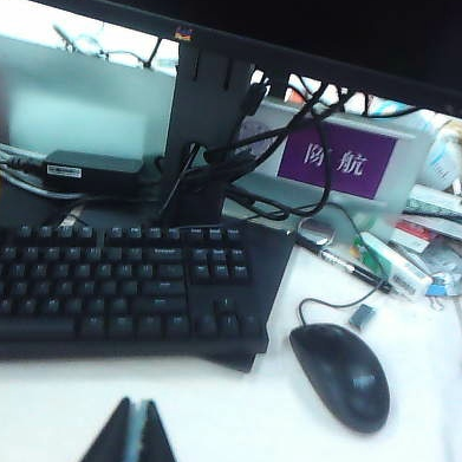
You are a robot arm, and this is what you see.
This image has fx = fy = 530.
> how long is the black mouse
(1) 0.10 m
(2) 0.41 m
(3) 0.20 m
(1)
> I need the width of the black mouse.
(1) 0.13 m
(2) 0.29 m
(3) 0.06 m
(3)
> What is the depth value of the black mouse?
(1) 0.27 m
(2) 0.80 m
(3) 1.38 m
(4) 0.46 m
(4)
